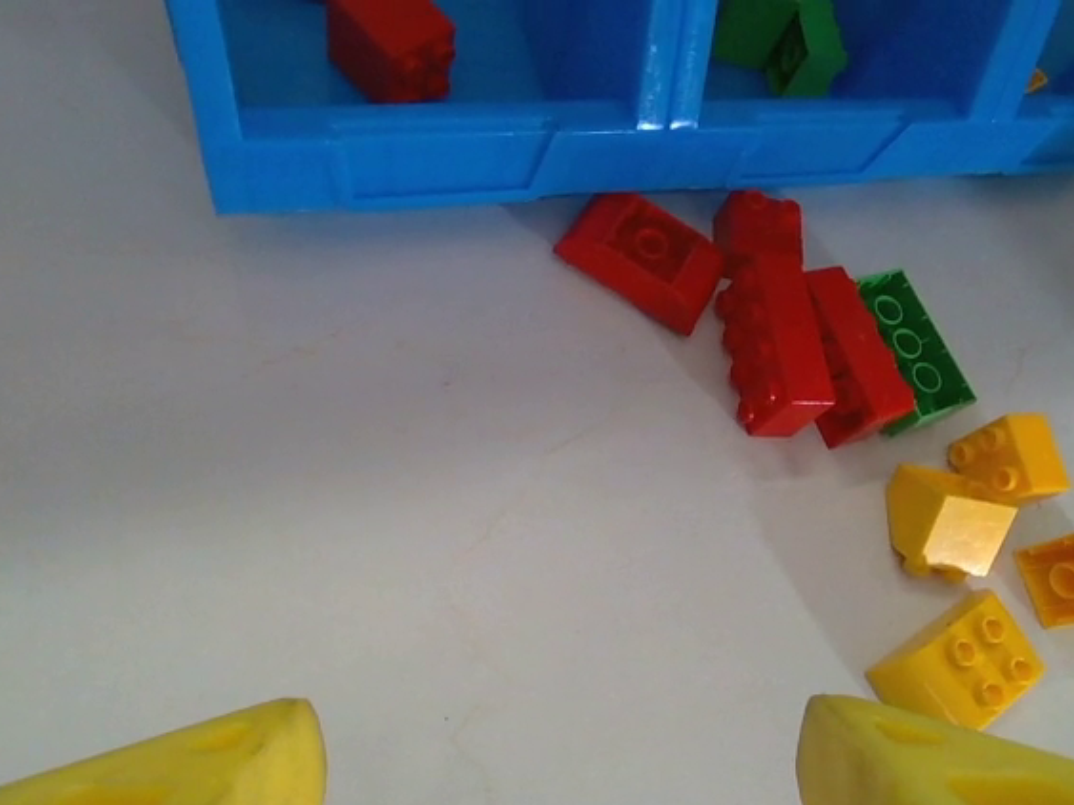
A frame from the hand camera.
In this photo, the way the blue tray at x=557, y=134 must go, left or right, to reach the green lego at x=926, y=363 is right.
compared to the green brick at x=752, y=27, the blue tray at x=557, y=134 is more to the left in this shot.
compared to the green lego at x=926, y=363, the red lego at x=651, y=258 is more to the left in this shot.
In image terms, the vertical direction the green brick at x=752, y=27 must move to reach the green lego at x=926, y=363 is down.
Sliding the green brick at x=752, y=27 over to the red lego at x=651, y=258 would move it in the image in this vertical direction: down.
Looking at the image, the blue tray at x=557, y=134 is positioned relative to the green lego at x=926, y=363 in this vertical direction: up.
